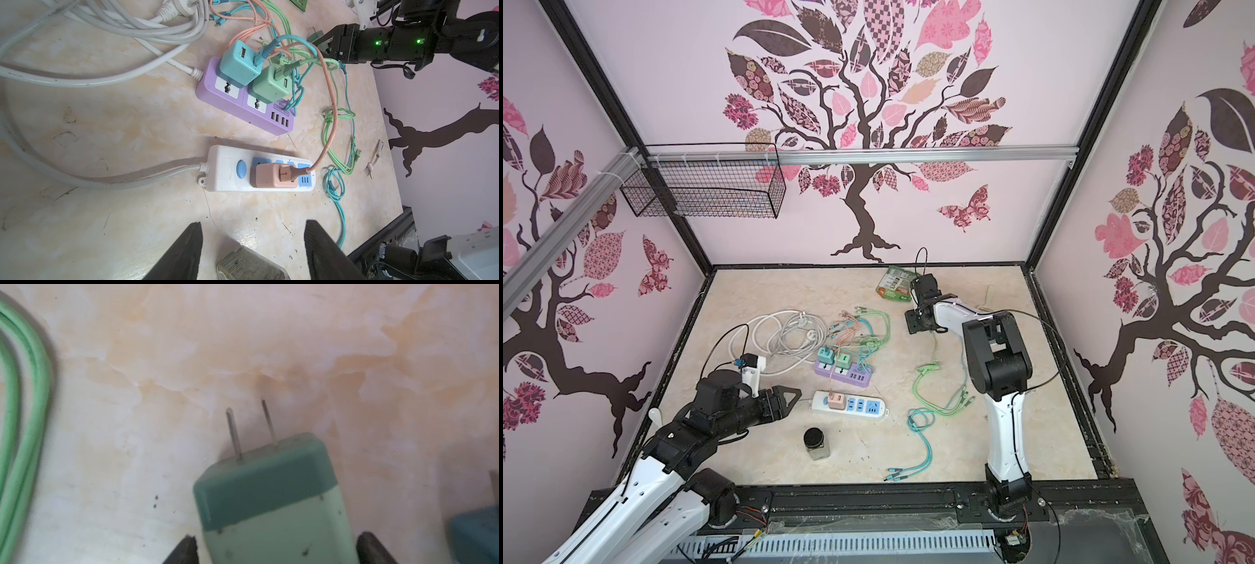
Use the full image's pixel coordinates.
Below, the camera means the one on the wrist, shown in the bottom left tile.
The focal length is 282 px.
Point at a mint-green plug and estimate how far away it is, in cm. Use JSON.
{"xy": [278, 542], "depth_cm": 7.9}
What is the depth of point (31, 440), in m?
0.10
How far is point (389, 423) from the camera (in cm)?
10.6
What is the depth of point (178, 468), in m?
0.10
